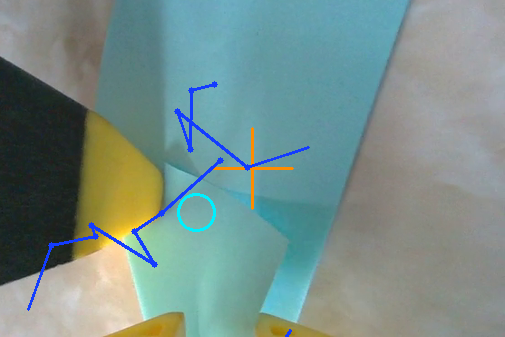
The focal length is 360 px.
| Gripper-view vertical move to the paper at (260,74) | Up |
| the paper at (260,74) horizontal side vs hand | Right |
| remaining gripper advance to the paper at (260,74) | 3.6cm |
